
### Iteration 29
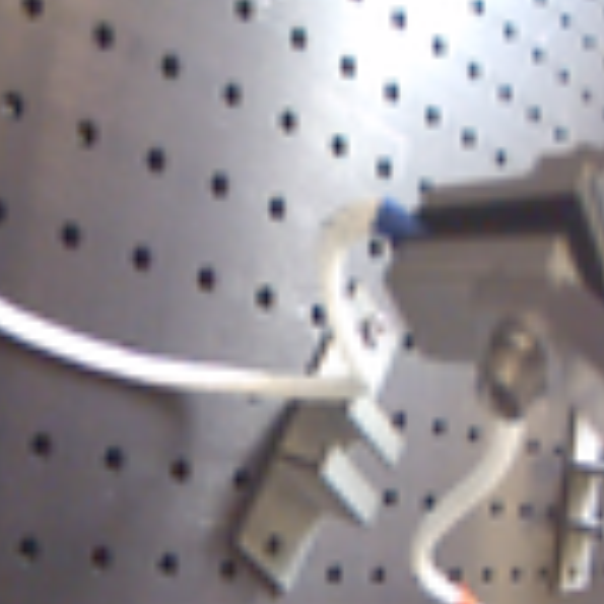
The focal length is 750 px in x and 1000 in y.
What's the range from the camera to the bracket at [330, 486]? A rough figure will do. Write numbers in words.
Twenty-five centimetres
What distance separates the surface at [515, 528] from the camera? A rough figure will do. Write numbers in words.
Thirty-six centimetres
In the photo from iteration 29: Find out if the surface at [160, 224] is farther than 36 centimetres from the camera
No

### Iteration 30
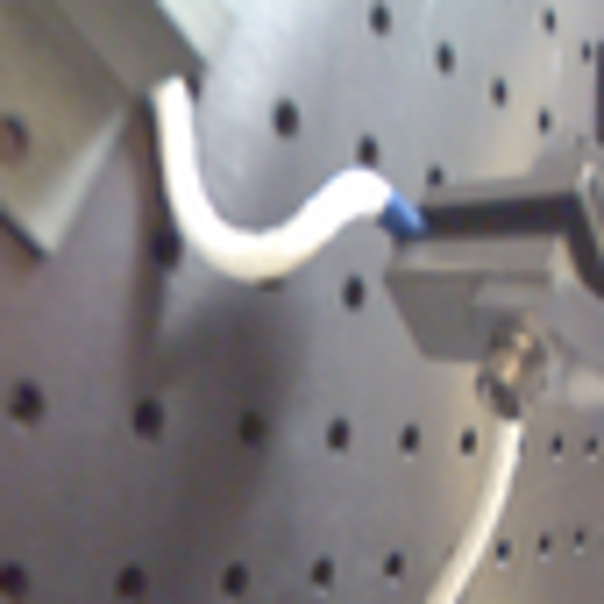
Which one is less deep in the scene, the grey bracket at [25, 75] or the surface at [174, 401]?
The grey bracket at [25, 75]
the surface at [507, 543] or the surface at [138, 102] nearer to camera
The surface at [138, 102]
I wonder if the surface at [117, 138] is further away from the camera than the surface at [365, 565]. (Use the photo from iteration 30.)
No
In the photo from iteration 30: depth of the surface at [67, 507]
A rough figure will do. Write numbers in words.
Thirteen centimetres
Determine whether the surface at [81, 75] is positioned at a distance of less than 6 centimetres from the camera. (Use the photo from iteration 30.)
No
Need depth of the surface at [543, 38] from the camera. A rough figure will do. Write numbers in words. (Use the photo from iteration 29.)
Thirty-seven centimetres
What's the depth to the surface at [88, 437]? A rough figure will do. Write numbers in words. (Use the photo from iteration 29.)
Twenty-three centimetres
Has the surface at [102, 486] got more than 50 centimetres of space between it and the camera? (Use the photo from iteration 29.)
No
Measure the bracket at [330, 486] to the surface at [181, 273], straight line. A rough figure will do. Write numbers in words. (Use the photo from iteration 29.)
Seven centimetres
